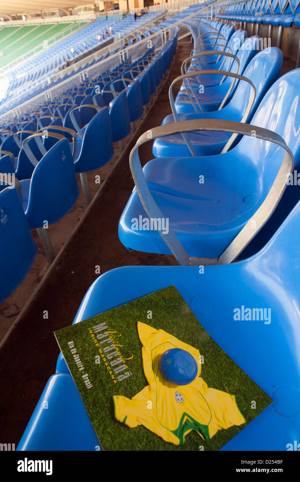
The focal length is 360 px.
distance camera to the seat backrest at (52, 186) = 1.53 m
distance camera to pixel (292, 230) = 0.72 m
distance camera to pixel (96, 341) = 0.67 m
distance camera to pixel (68, 302) = 1.50 m
distance camera to pixel (179, 163) = 1.34 m
the seat backrest at (52, 186) to pixel (179, 163) dist = 0.56 m
